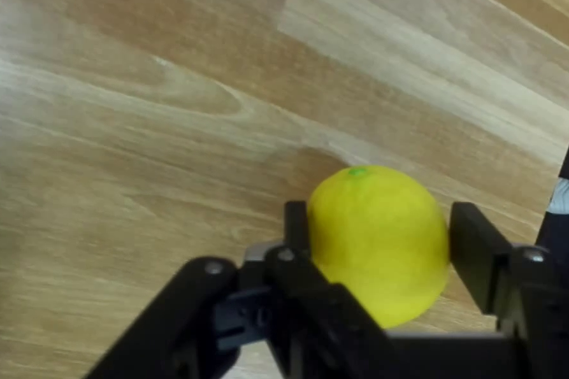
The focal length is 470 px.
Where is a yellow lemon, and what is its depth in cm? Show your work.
Pixel: (378, 227)
Edge pixels: (320, 184), (441, 291)
Apparent size = √((441 − 320)² + (291 − 184)²) = 162 px
Real size ≈ 5.3 cm
Distance from the camera = focal length × real size / apparent size = 470 × 5.3 / 162 = 15.4 cm
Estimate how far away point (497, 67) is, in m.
0.215
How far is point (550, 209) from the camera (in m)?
1.250
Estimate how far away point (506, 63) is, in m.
0.216
